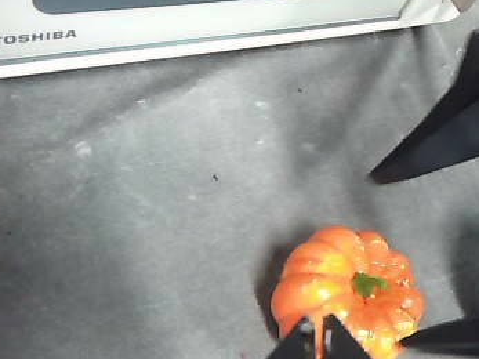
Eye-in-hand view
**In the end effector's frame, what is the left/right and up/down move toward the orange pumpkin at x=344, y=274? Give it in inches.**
Shift 0.5 inches to the right and 3.6 inches down.

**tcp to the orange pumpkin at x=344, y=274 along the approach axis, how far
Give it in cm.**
Looks like 19.3 centimeters.

